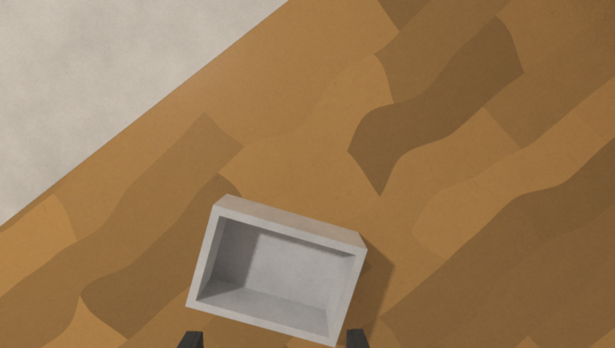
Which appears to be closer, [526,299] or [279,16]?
[279,16]

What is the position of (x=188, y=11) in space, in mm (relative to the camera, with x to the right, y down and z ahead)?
(-75, -102, 218)

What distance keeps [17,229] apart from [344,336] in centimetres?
23.7

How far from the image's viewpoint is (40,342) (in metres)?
0.245

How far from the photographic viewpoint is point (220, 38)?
220 mm

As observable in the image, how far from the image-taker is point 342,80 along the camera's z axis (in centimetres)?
22.5

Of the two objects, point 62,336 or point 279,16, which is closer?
point 279,16

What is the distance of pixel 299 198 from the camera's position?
23.4cm

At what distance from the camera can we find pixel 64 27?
0.716 ft

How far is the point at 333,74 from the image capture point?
0.224 metres

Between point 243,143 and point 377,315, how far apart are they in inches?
6.02

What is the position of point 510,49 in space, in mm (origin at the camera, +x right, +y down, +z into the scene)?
(131, -81, 224)

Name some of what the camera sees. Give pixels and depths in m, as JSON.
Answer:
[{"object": "tray", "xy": [276, 270], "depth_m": 0.237}]

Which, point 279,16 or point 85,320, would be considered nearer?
point 279,16

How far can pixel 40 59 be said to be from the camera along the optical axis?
0.723 ft

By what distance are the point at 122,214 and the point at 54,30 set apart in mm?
124

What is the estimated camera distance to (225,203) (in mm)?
209

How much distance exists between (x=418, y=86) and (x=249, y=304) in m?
0.178
